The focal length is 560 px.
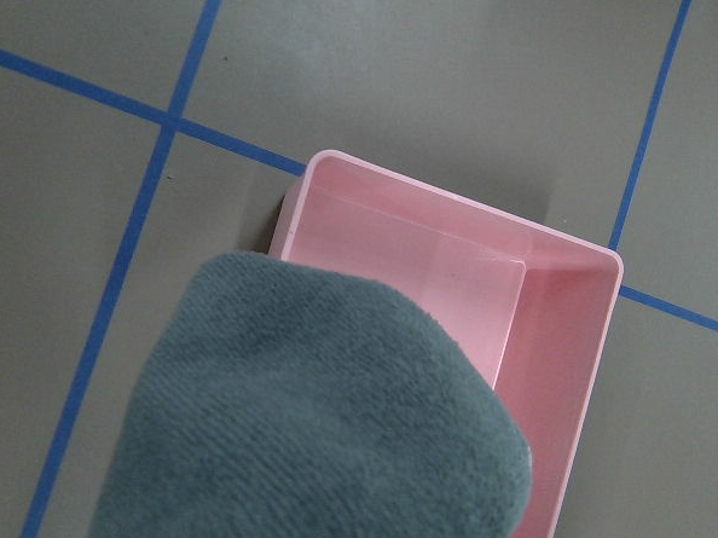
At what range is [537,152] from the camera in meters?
0.495

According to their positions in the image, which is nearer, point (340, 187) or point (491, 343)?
point (340, 187)

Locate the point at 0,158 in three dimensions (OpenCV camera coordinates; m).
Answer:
(-0.234, -0.072, 0.366)

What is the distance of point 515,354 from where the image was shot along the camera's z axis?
485mm

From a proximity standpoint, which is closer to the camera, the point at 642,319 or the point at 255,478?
the point at 255,478

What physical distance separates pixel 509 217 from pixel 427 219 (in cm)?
8.4

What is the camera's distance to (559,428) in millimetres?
417

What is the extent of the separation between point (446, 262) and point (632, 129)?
232 mm

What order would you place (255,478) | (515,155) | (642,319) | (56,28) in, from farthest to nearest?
(642,319), (515,155), (56,28), (255,478)

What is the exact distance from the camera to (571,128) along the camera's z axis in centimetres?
50.5

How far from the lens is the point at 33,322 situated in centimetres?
37.7

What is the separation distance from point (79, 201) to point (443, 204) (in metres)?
0.247

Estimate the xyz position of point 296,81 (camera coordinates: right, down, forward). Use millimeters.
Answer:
(-47, -142, 424)

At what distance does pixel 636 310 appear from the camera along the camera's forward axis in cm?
54.1

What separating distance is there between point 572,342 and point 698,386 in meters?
0.242

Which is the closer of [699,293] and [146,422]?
[146,422]

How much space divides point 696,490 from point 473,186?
40.9cm

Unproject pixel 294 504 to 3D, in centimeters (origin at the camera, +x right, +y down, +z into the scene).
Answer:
(-1.2, 4.4, 10.5)

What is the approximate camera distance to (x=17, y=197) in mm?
370

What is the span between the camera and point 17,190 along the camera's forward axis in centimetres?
37.0

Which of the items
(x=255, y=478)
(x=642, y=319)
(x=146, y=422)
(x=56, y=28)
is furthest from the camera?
(x=642, y=319)

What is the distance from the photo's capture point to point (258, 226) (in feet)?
1.379

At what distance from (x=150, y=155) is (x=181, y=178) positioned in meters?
0.026
